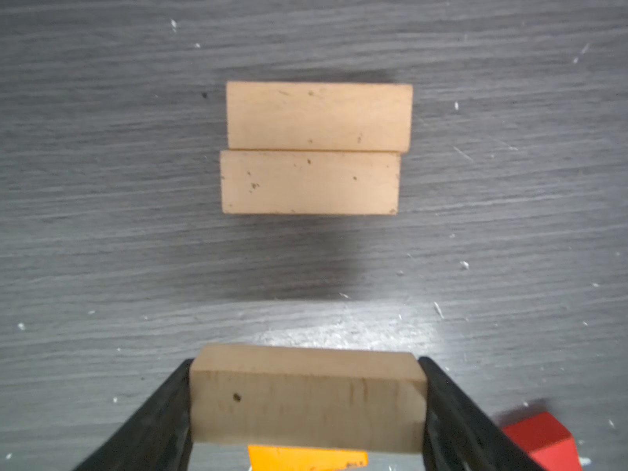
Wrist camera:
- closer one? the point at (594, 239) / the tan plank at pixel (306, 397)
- the tan plank at pixel (306, 397)
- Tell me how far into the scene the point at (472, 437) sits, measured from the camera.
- around 67 mm
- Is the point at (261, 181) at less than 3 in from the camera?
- no
